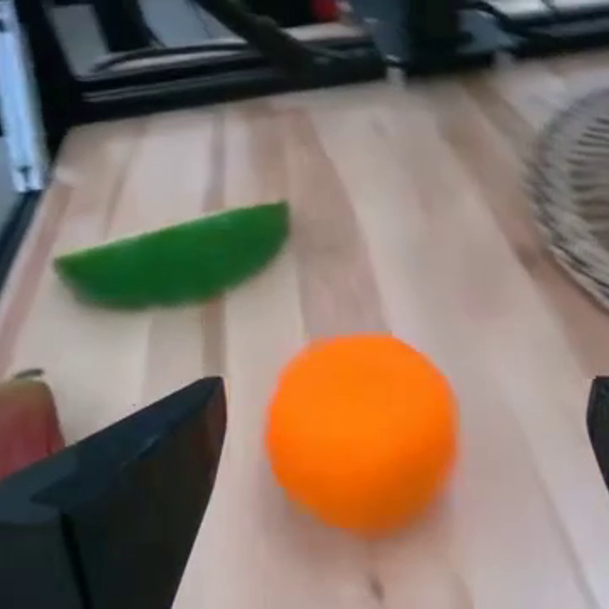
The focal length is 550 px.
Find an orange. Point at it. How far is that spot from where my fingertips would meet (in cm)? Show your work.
Where the fingertips would meet: pixel (407, 400), depth ~ 10.9 cm
Orange: pixel (361, 430), depth ~ 19.1 cm
Ahead = object depth - fingertip depth = 19.1 - 10.9 = 8.2 cm
Right of the fingertips ~ -0.8 cm
Down from the fingertips ~ 2.4 cm
Total distance = sqrt(ahead**2 + right**2 + down**2) = sqrt(8.2**2 + (-0.8)**2 + 2.4**2) = 8.6 cm
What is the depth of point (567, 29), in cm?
55.0
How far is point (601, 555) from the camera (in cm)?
21.5
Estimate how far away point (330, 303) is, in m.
0.319
